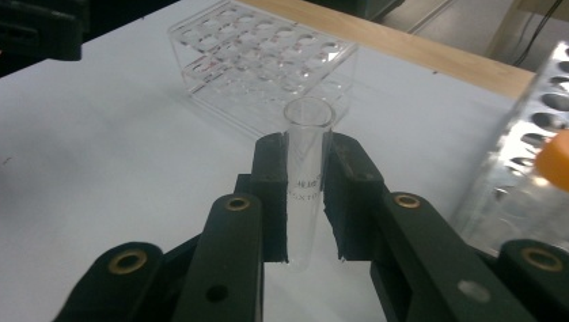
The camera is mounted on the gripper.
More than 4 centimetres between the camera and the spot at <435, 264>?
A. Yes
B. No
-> A
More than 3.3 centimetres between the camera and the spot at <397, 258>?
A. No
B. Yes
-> B
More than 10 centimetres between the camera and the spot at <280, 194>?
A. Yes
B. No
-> B
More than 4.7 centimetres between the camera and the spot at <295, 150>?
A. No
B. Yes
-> B
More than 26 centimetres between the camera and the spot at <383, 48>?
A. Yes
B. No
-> A
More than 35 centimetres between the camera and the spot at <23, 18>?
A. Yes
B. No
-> B
